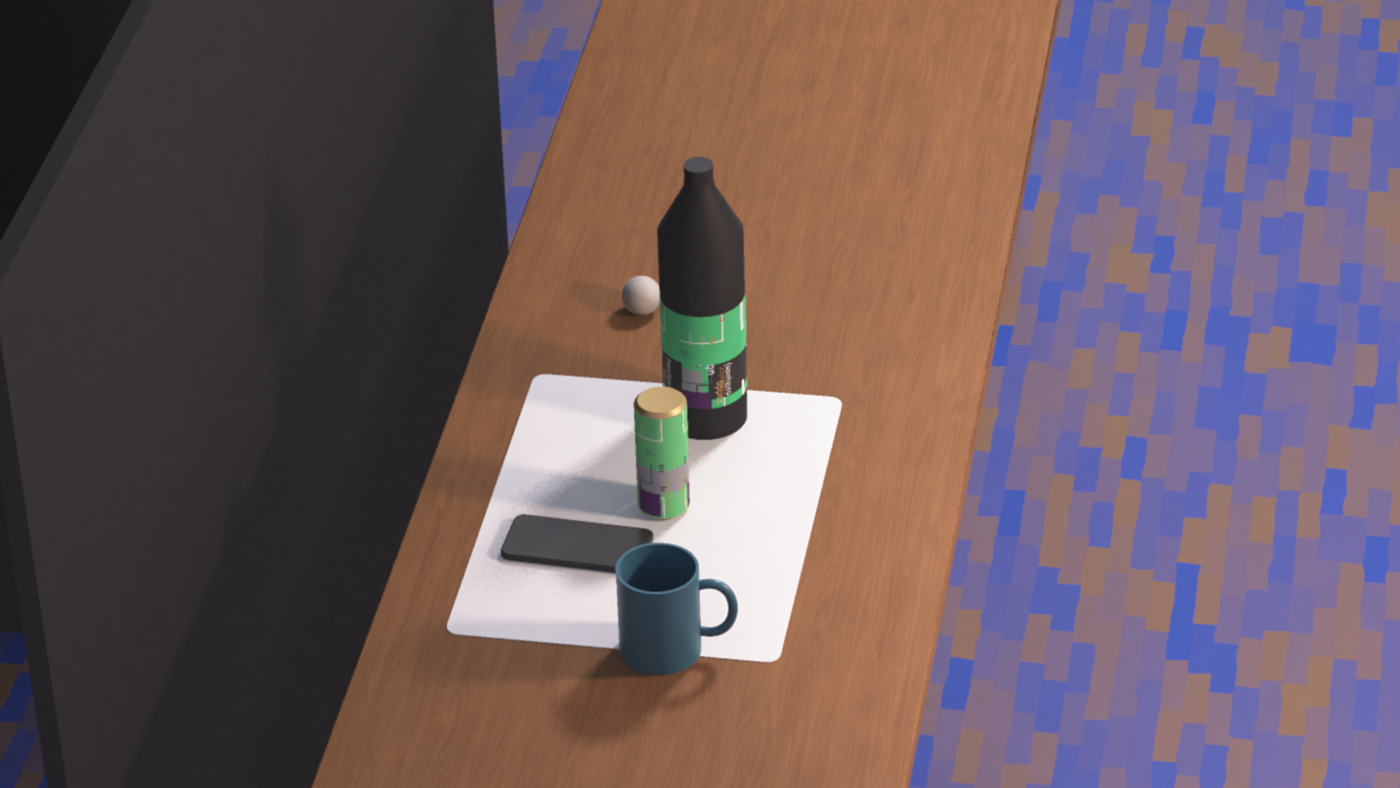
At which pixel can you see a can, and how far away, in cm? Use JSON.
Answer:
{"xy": [661, 453], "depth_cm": 418.4}

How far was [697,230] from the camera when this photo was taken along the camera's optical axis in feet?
13.807

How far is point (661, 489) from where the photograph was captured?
421.0 cm

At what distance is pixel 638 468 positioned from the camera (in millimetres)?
4213

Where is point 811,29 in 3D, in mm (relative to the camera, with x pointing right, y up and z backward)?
(134, 438, -5022)

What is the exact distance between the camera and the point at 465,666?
405.6 cm

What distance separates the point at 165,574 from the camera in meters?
4.185

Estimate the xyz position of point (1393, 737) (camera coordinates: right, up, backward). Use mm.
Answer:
(848, -420, -5111)

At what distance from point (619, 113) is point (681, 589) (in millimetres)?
1032

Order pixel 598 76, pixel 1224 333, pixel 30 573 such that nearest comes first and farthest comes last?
pixel 30 573
pixel 598 76
pixel 1224 333

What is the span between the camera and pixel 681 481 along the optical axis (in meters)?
4.214

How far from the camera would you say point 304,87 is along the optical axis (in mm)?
4584

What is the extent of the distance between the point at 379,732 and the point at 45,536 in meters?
0.398

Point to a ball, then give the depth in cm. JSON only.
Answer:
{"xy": [641, 295], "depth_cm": 450.9}

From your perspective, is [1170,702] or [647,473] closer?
[647,473]

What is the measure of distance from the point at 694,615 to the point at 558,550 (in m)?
0.224

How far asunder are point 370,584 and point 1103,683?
920 mm

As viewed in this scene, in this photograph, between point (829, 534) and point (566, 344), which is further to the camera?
point (566, 344)

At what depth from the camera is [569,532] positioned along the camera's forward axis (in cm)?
421.1
